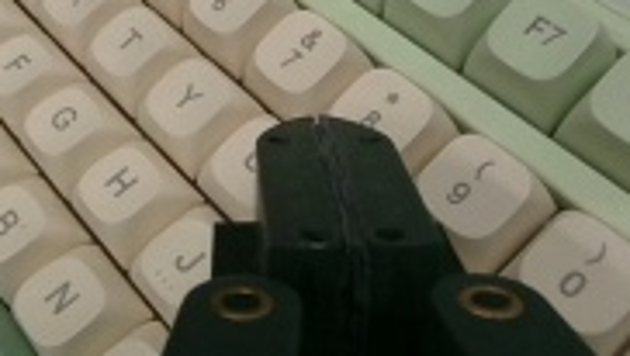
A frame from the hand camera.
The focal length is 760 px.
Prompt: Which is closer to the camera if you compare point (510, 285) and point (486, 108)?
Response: Point (510, 285)

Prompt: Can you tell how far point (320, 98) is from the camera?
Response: 12.6 cm

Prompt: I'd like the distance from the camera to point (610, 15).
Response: 12.1 cm

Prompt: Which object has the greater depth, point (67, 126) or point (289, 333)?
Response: Point (67, 126)

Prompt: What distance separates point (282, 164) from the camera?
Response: 9.0 cm

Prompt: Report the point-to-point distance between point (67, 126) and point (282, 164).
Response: 6.0 cm

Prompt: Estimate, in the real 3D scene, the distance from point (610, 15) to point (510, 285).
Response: 6.6 cm

